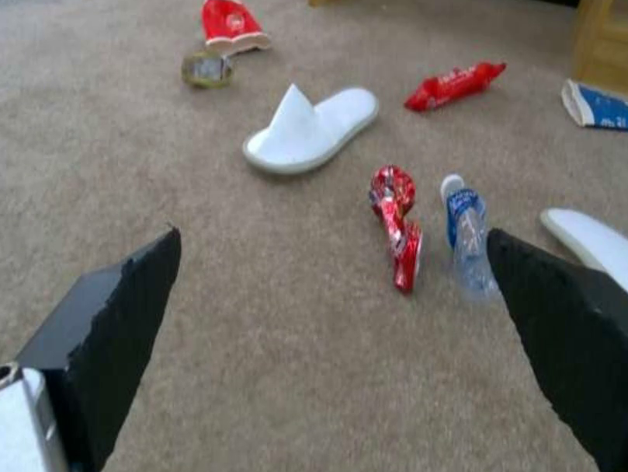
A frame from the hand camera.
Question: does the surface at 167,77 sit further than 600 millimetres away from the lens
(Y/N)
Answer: Y

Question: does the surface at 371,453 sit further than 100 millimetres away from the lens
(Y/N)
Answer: Y

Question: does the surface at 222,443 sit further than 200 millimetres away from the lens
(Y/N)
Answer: Y

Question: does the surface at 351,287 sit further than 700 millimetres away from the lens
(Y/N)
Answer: N

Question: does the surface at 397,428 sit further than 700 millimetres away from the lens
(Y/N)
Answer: N

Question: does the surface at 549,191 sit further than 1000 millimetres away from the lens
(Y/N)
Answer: N

